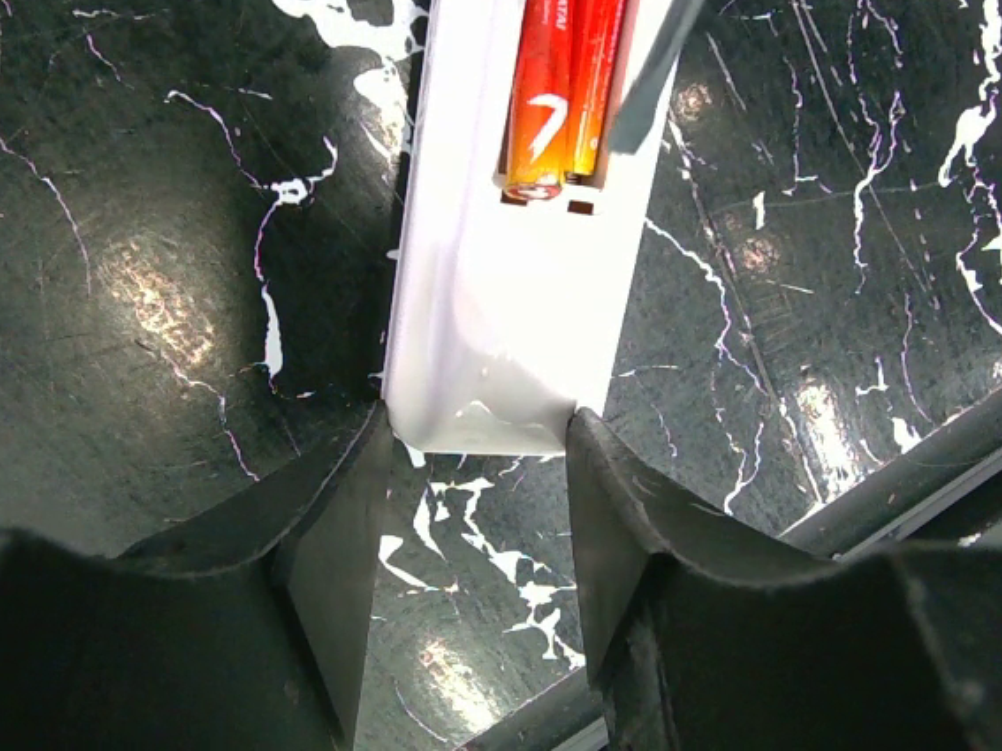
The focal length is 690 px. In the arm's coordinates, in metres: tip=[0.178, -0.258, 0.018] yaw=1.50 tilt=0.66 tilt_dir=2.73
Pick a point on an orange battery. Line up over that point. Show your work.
Orange battery: pixel (541, 92)
Going straight down, the gripper lands at: (474, 422)
Gap right in the image ≈ 0.009 m
Gap up in the image ≈ 0.067 m
Image right, in the arm's axes = (cos(yaw), sin(yaw)) = (cos(1.50), sin(1.50)) = (0.071, 0.997)
Image up, in the arm's axes = (-sin(yaw), cos(yaw)) = (-0.997, 0.071)
Move = gap right × image right + gap up × image up = 0.009 × (0.071, 0.997) + 0.067 × (-0.997, 0.071) = (-0.066, 0.014) m
Target = tip + move = (0.178, -0.258) + (-0.066, 0.014) = (0.112, -0.244) m
Length of the move = √((-0.066)² + 0.014²) = 0.067 m
Lined up already (within 0.02 m)? 0.067 ≥ 0.02, so no
